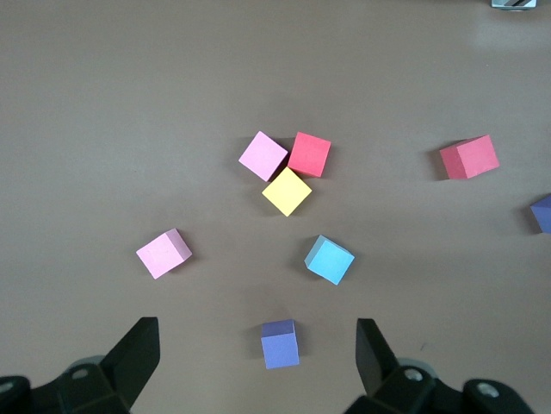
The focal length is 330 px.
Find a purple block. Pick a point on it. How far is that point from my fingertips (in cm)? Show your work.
Where the fingertips would meet: at (257, 337), depth ≈ 16.4 cm
Purple block: at (280, 344), depth ≈ 59.2 cm
Forward = object depth - fingertip depth = 59.2 - 16.4 = 42.8 cm
Right of the fingertips ≈ 1.4 cm
Down from the fingertips ≈ 17.5 cm
Straight-line distance = √(forward² + right² + down²) = √(42.8² + 1.4² + 17.5²) = 46.3 cm
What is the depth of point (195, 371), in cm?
65.4
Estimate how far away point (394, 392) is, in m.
0.10
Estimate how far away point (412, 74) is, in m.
0.62
